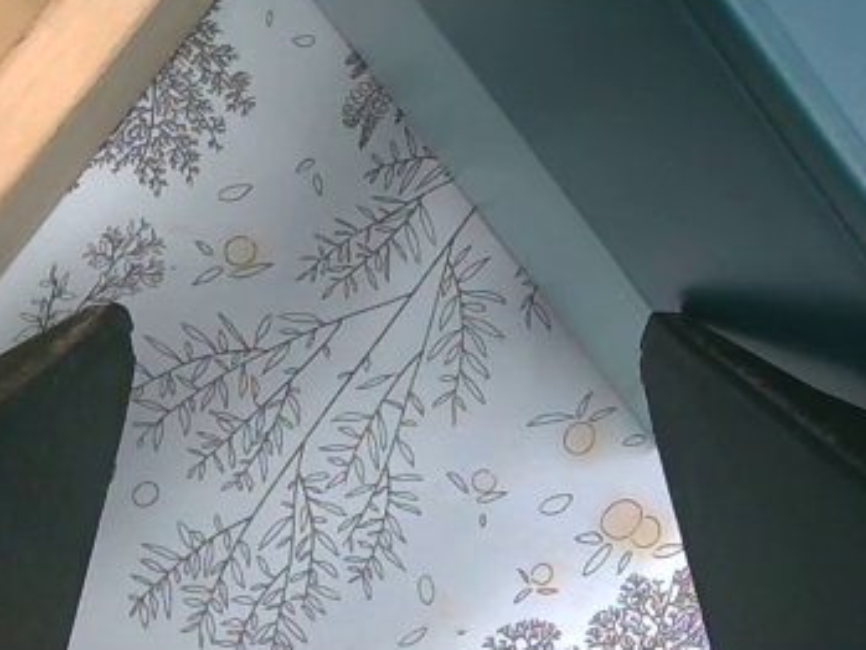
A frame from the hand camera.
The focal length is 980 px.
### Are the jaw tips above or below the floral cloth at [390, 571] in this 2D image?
Above.

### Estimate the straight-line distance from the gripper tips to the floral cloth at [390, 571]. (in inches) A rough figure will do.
Around 4 inches.

